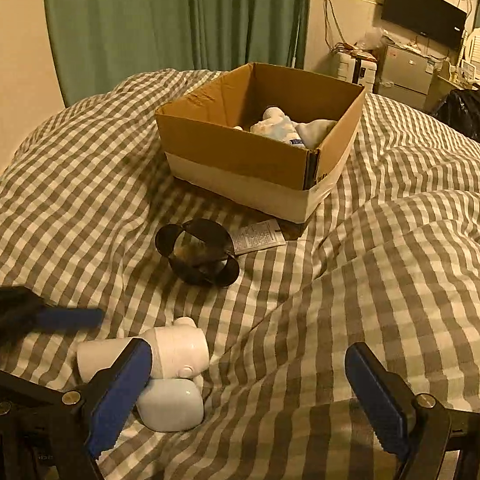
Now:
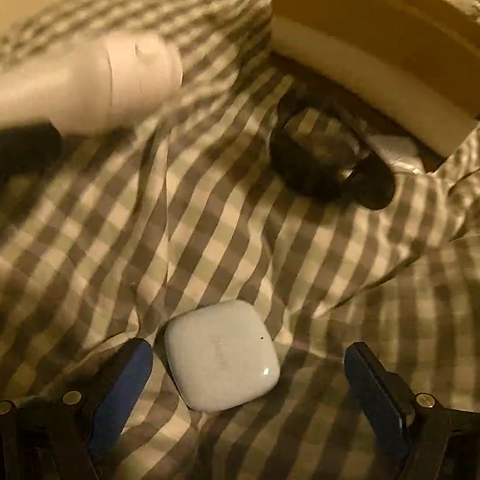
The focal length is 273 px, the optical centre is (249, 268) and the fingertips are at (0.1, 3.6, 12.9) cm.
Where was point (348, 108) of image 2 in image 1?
[229, 209]
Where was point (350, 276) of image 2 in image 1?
[227, 331]
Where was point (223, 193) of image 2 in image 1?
[148, 297]
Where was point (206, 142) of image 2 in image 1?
[132, 266]
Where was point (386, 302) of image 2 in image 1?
[248, 342]
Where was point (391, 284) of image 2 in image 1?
[254, 330]
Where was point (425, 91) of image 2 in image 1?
[265, 185]
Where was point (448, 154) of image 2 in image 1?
[301, 221]
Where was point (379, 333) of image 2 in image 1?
[243, 362]
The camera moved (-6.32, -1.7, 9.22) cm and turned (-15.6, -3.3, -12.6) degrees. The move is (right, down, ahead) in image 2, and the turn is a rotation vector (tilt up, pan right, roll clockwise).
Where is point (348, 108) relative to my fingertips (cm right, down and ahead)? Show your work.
Match in image 1: (229, 209)
Lens distortion: too large to triangulate
Depth by eye ≈ 18.6 cm
Right of the camera ≈ 8.2 cm
Down from the camera ≈ -13.2 cm
Offset = (right, down, depth) - fingertips = (8.2, -13.2, 18.6) - (0.1, 3.6, 12.9) = (8.1, -16.8, 5.7) cm
Between the fingers? no
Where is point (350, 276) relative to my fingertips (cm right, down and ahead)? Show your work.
Match in image 1: (227, 331)
Lens distortion: small
Corrected for the turn = (227, 331) rotated by (15.6, 3.3, 12.6) degrees = (238, 252)
Parallax in x = 238 - 350 = -112 px
Pixels from centre = 238 - 249 = -11 px
Depth = (focal length × move right - pixels from centre × move ahead) / parallax = (273 × (-6.32) - (-11) × 9.22) / (-112) = (-1725.36 - (-101.42)) / (-112) = -1623.94 / (-112) = 14.5 cm
Right of the camera ≈ 5.7 cm
Down from the camera ≈ 0.5 cm
Offset = (right, down, depth) - fingertips = (5.7, 0.5, 14.5) - (0.1, 3.6, 12.9) = (5.6, -3.1, 1.6) cm
Between the fingers? no
